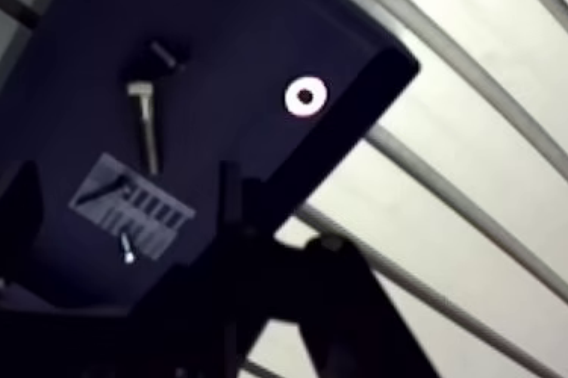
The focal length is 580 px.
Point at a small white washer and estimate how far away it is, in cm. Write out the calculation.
Position in the image: (305, 91)
Endpoints: (285, 96), (326, 96)
Size in the image = 326 - 285 = 41 px
Actual size ≈ 1.7 cm
Depth = focal length * actual size / size in the image = 580 * 1.7 / 41 = 24.0 cm
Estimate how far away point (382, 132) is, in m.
0.259
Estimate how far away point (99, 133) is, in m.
0.251
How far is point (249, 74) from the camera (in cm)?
23.9
